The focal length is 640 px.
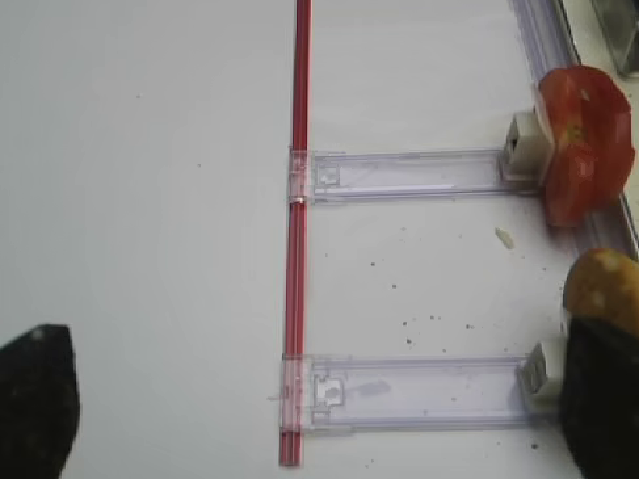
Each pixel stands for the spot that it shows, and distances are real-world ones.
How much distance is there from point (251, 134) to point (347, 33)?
0.380ft

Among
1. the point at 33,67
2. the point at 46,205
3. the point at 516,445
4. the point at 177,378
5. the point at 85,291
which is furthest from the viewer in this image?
the point at 33,67

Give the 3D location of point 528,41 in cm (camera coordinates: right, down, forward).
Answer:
(14.9, -14.2, 45.8)

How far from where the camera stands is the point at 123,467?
321mm

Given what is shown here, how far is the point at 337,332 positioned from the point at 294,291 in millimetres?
35

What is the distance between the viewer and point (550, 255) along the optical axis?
36.9 centimetres

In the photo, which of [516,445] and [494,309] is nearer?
[516,445]

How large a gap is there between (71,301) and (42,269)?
0.031 meters

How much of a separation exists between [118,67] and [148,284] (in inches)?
7.39

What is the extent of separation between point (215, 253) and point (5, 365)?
0.936 ft

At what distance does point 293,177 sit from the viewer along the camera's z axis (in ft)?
1.341

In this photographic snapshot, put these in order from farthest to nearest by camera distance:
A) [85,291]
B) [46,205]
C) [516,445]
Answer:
[46,205]
[85,291]
[516,445]

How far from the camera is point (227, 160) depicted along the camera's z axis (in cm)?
41.9

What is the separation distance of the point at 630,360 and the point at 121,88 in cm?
42.9

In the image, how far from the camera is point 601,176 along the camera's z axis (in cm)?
33.2

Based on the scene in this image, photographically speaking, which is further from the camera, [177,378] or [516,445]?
[177,378]

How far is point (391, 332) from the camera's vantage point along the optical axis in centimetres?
35.1

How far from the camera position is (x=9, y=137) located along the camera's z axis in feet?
1.449

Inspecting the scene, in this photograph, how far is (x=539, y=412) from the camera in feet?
0.373

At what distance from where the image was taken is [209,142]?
16.85 inches

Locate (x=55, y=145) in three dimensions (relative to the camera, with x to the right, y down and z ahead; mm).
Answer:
(-179, -64, 435)

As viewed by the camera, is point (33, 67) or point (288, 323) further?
point (33, 67)

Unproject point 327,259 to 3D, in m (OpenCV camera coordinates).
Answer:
(0.005, 0.011, 0.376)
